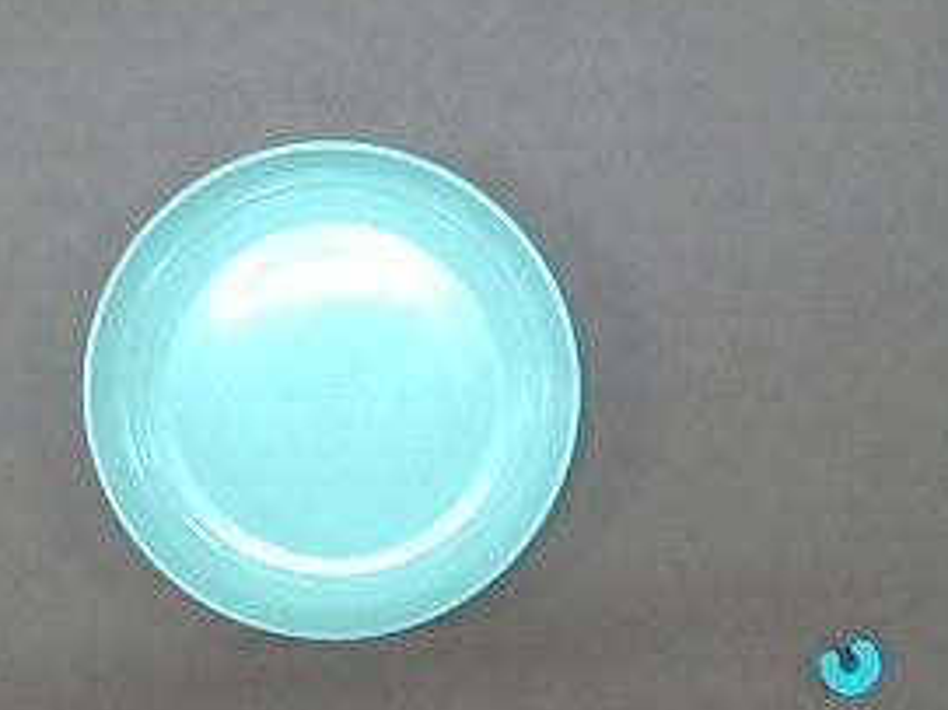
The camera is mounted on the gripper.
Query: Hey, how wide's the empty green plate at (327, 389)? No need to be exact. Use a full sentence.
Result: The empty green plate at (327, 389) is approximately 0.20 m in width.
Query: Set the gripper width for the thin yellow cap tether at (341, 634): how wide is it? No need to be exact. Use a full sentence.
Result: The camera can't see the thin yellow cap tether from here.
